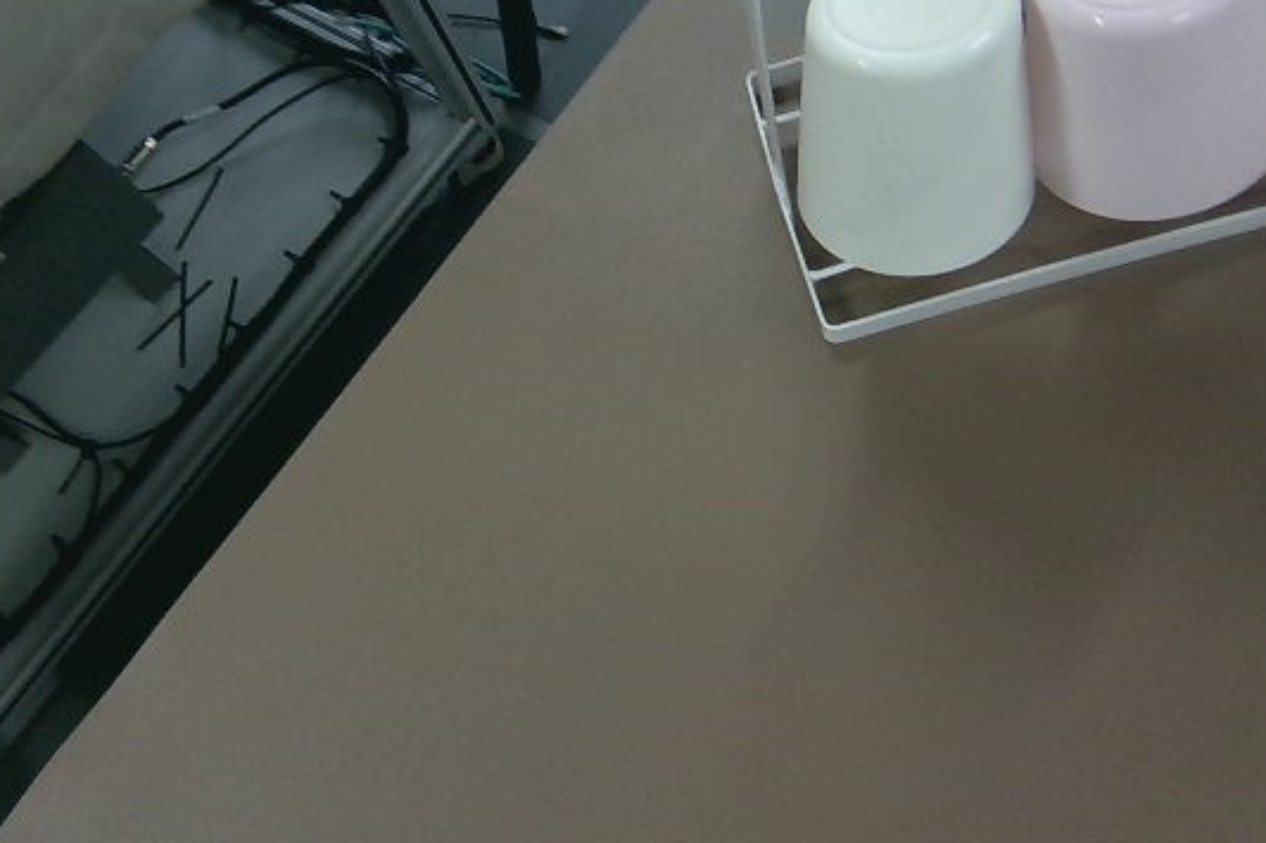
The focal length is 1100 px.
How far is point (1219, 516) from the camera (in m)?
0.371
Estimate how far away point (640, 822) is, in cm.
38.8
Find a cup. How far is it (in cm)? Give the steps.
Position in the image: (915, 179)
Opposite edges: (804, 106), (1027, 106)
Apparent size = 1027 − 804 = 223 px
True size ≈ 6.2 cm
Distance = focal length × true size / apparent size = 1100 × 6.2 / 223 = 30.6 cm
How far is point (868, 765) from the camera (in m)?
0.373
